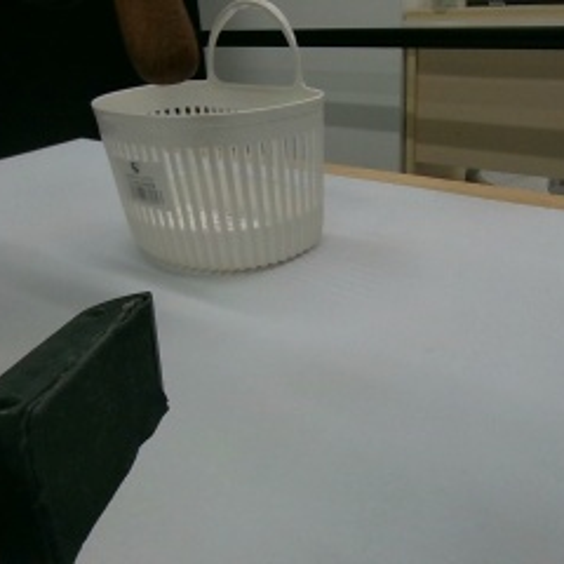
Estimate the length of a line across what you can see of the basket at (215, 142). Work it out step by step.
Real size ≈ 13.8 cm
Edges: (115, 176), (322, 112)
Apparent size = sqrt((322 - 115)^2 + (176 - 112)^2) = 217 px
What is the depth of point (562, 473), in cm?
18.4
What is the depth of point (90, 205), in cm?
45.9
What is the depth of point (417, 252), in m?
0.350
